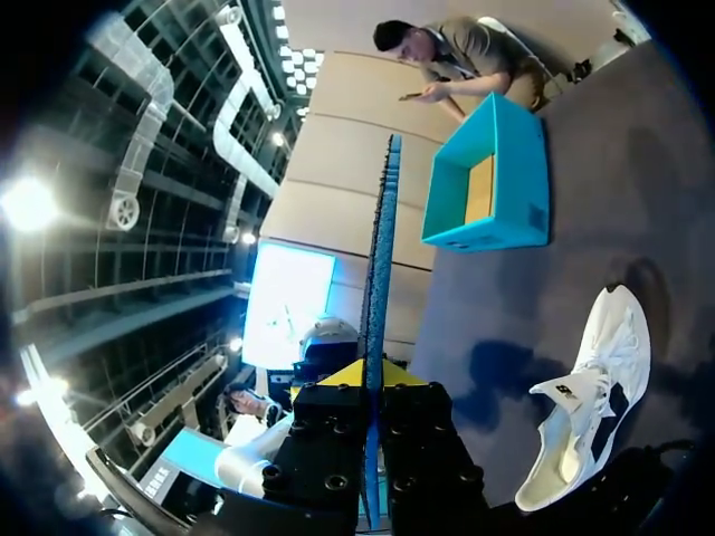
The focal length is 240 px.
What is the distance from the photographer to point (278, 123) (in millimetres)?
5283

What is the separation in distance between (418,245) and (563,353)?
1884 mm

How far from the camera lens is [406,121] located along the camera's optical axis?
209.9 centimetres

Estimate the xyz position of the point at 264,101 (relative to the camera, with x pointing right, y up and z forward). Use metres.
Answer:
(-2.762, 4.397, 4.263)

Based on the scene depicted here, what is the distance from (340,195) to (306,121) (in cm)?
96.4

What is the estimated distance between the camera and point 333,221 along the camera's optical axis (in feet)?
6.560

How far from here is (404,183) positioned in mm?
2173

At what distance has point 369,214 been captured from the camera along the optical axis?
2091 millimetres

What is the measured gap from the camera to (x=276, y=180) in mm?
6044

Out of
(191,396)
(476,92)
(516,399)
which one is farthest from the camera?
(191,396)

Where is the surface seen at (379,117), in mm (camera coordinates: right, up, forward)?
(61, 1649, 2074)

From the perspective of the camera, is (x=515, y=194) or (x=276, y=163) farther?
(x=276, y=163)

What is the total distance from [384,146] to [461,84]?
156.1 centimetres

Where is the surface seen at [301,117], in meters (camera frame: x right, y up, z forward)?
(-2.072, 4.498, 5.418)

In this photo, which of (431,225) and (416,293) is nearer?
(431,225)

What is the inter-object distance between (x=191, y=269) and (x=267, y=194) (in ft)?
9.689

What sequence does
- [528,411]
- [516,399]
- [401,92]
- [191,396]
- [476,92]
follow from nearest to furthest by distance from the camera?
[528,411], [516,399], [476,92], [401,92], [191,396]

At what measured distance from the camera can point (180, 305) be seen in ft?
13.122

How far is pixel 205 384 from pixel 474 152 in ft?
24.918

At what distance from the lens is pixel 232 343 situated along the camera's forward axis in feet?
19.456

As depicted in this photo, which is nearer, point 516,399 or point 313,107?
point 516,399

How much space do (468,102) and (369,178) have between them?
4.028ft

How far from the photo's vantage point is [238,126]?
412.3 centimetres
